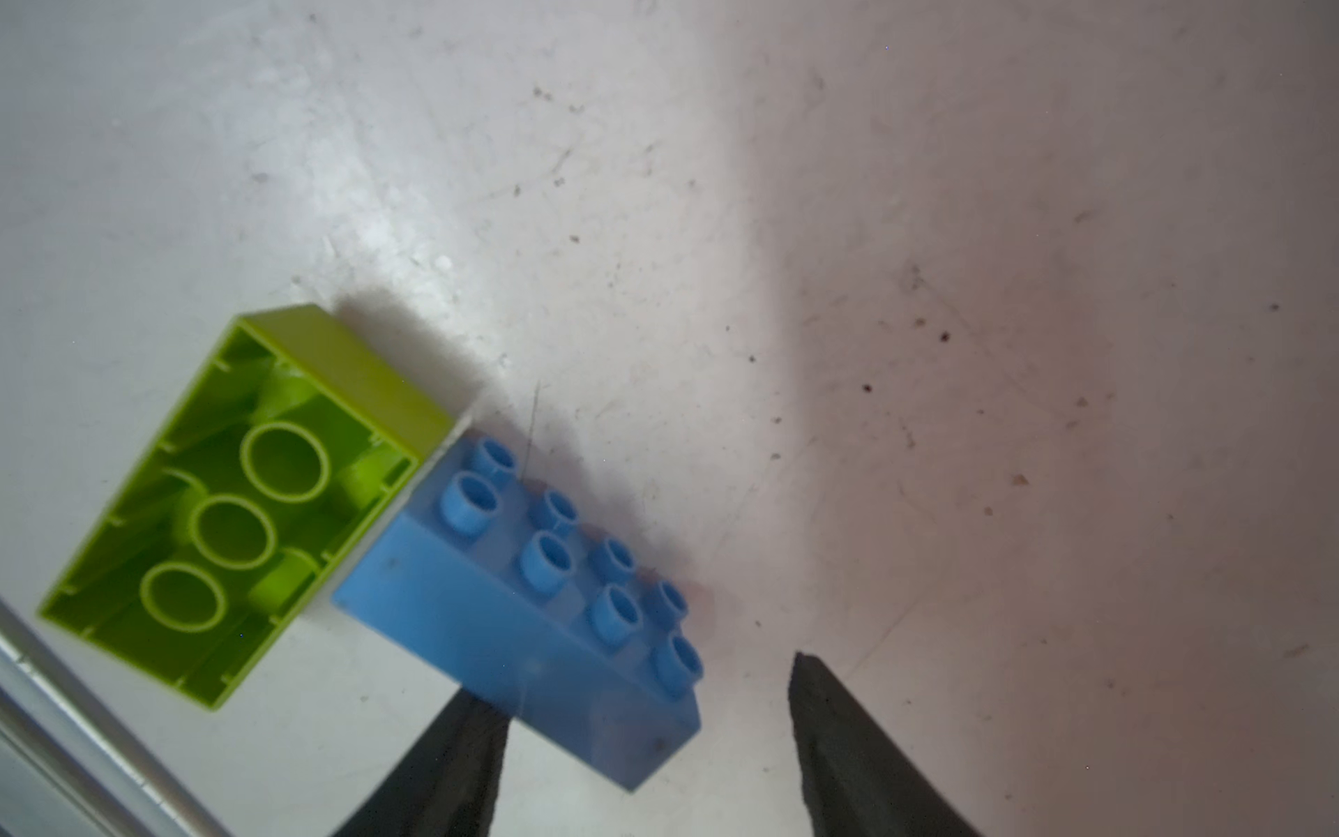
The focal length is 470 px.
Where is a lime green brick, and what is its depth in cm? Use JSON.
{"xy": [239, 499], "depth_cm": 7.5}
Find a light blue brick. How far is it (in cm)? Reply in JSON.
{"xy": [535, 616], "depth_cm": 7.5}
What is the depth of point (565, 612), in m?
0.08
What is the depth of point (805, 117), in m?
0.08
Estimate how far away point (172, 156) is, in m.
0.08
